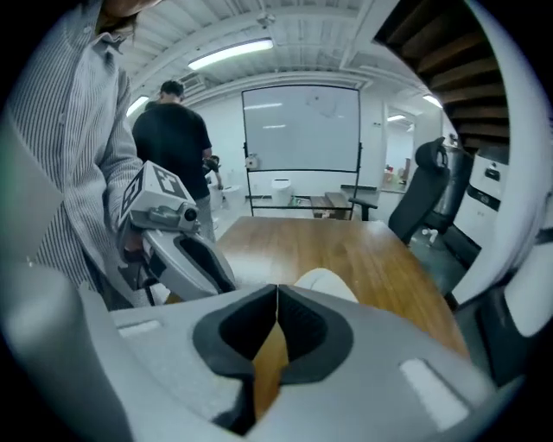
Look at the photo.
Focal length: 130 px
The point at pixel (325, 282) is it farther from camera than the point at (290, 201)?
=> no
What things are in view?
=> Whiteboard, wooden table, office chair, two people, grippers, stairs.
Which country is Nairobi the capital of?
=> Nairobi is the capital of Kenya.
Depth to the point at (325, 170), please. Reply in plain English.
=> The distance from the camera to the point at (325, 170) comes out to 127.4 centimetres.
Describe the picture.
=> A wide-angle view from a gripper over a wooden table shows two people on the left, a whiteboard at the back and an office chair on the right.
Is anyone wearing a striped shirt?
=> Yes, the person on the left is wearing a striped shirt.
